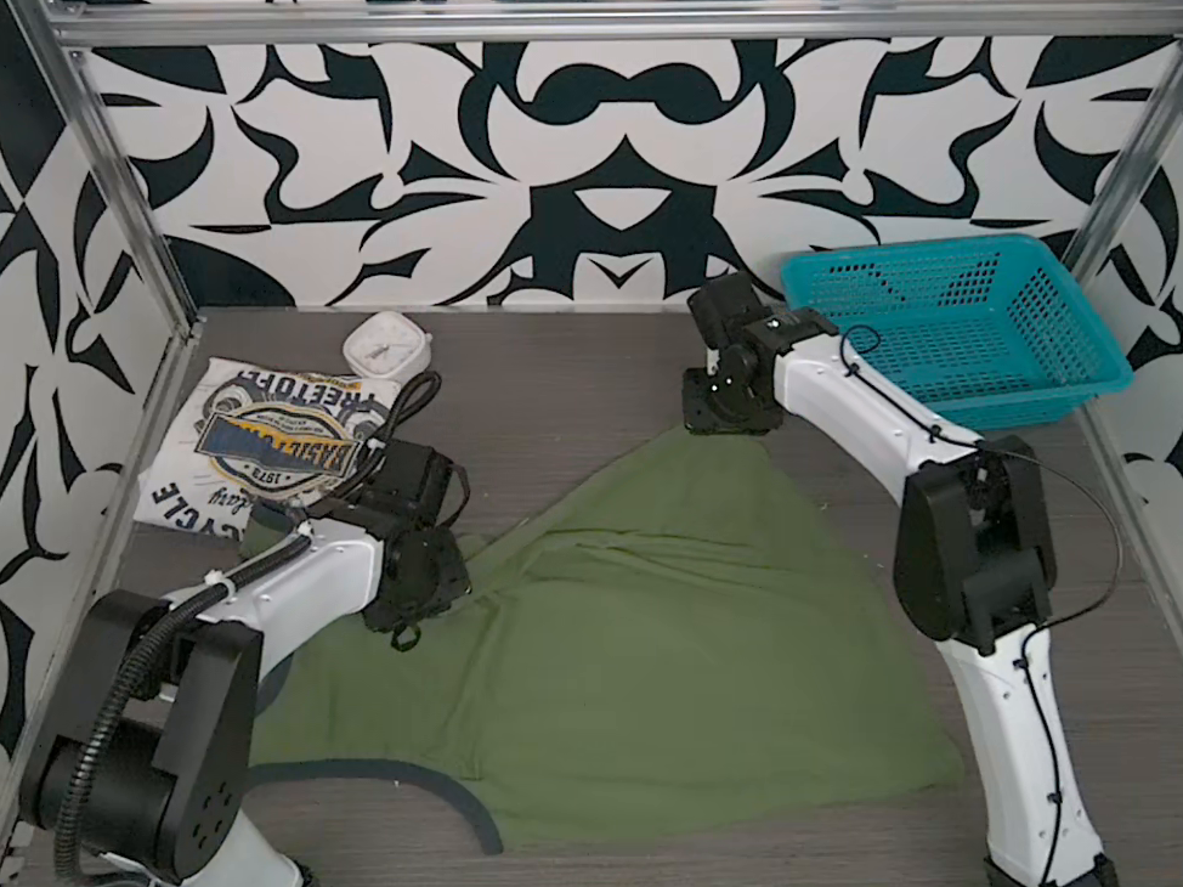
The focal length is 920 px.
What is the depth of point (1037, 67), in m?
1.018
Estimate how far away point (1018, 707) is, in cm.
63.6
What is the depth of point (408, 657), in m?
0.926
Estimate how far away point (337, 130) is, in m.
1.076
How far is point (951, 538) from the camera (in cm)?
60.9
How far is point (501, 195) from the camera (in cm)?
114.9
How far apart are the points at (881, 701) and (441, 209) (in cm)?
75.3
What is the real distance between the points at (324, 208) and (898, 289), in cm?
73.9
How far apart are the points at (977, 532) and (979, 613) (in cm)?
5.9
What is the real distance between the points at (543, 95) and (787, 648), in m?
0.655
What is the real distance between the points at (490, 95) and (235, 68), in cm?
28.0
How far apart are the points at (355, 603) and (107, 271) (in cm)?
69.9
